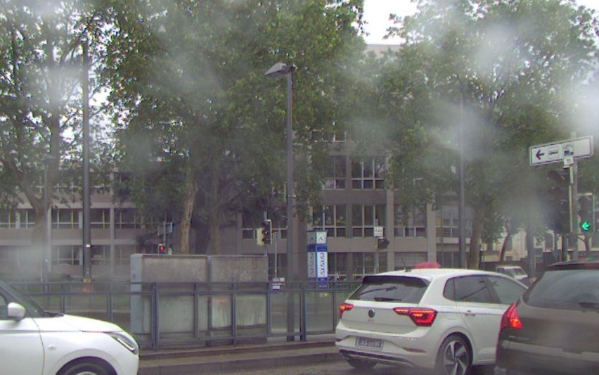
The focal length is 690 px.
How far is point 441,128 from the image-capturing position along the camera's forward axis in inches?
1904

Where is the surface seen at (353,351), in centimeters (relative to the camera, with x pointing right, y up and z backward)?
(71, -209, -936)

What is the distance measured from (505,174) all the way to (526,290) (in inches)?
1749

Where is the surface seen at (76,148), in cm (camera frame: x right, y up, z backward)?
(-1213, 214, -3660)

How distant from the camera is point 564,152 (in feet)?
57.7

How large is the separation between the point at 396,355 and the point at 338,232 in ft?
172

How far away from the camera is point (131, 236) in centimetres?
5939

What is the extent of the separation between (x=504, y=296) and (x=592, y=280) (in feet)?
2.16

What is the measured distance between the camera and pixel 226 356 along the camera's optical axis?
9.80 m

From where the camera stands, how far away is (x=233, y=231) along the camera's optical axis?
2437 inches

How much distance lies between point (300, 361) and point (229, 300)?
173 cm

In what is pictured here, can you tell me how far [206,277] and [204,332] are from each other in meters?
0.80

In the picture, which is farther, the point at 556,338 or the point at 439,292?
the point at 439,292

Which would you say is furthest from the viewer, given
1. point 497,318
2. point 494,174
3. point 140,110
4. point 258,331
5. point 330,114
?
point 494,174

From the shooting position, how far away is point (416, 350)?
8902mm

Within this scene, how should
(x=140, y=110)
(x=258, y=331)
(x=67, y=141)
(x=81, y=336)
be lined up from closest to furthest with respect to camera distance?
1. (x=81, y=336)
2. (x=258, y=331)
3. (x=67, y=141)
4. (x=140, y=110)

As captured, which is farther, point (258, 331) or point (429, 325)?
point (258, 331)

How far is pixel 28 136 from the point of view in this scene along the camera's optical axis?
35541 mm

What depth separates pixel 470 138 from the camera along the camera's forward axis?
52.3 metres

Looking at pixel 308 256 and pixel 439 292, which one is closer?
pixel 439 292

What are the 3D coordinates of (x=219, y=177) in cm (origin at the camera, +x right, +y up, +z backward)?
(-625, 76, -5355)

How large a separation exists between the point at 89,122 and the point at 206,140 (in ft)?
30.2

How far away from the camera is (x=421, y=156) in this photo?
44.9m
